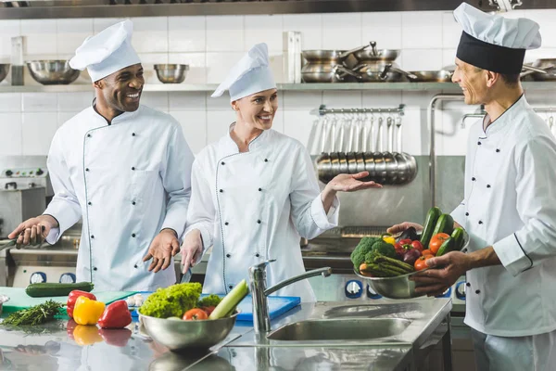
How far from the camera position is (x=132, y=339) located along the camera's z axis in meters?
2.41

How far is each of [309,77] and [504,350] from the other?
2.57 metres

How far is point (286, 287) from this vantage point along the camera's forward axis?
3344 millimetres

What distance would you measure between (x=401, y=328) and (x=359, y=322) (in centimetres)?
15

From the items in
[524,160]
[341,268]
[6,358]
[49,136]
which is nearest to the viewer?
[6,358]

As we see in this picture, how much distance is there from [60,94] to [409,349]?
12.8ft

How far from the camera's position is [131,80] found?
3.56m

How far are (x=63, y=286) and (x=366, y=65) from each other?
2.62 metres

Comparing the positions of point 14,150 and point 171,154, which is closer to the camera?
point 171,154

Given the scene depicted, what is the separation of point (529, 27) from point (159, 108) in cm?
310

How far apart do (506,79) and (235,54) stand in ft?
9.05

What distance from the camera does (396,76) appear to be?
4.89 m

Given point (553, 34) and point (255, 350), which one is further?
point (553, 34)

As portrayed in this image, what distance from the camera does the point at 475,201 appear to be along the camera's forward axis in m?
2.90

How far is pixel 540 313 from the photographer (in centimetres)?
274

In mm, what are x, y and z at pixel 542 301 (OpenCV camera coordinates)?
(934, 411, 2756)

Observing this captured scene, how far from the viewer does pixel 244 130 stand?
3.52 m

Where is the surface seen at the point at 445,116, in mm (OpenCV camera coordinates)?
(1099, -454, 5129)

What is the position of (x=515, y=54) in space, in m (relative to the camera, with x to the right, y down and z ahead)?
(0.85, -0.47, 2.80)

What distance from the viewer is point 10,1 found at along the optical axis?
17.1ft

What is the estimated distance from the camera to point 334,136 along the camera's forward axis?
5.18m

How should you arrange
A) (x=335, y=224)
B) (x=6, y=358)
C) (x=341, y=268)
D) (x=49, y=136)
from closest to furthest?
1. (x=6, y=358)
2. (x=335, y=224)
3. (x=341, y=268)
4. (x=49, y=136)

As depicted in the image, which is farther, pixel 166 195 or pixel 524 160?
pixel 166 195
